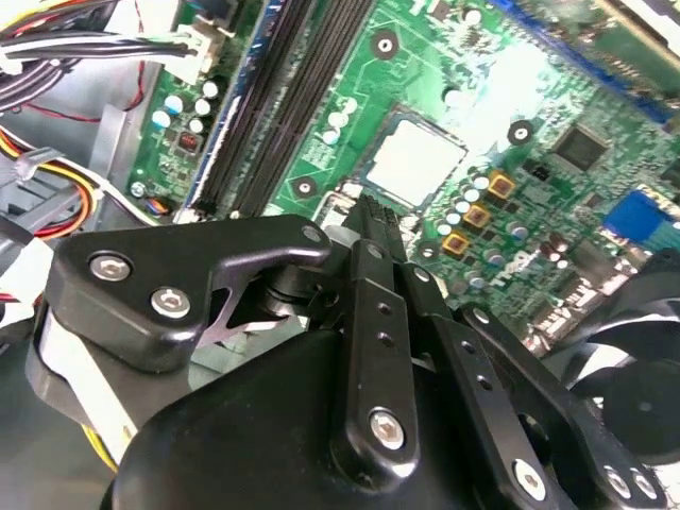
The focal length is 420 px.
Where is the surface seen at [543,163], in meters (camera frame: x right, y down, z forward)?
(0.099, -0.043, 0.203)

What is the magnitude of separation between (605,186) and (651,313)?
6.7cm

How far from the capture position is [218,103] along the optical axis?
19.0cm

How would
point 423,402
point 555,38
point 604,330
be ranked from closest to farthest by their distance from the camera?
point 423,402 < point 555,38 < point 604,330

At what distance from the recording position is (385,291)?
9.8 cm

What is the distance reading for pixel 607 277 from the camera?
19.7 cm

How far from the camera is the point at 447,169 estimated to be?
0.663ft

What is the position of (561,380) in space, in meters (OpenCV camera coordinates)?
(0.102, 0.060, 0.192)

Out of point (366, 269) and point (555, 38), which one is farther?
point (555, 38)

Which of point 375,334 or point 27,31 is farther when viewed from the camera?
point 27,31

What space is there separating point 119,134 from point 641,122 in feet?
0.817

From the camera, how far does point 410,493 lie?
0.062 m

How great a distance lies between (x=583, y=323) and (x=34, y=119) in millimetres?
283

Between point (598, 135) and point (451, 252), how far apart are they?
0.089 m

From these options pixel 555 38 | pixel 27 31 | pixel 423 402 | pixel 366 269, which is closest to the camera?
pixel 423 402

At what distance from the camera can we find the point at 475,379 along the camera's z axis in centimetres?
8.3

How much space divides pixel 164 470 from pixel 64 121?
0.220m

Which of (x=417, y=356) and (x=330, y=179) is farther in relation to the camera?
(x=330, y=179)

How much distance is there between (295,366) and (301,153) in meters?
0.147

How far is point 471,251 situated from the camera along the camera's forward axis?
0.229 metres

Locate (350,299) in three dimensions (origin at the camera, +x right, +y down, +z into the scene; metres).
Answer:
(0.002, 0.010, 0.092)

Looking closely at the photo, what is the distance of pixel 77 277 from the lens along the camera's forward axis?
0.065 m

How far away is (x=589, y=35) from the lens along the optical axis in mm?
131
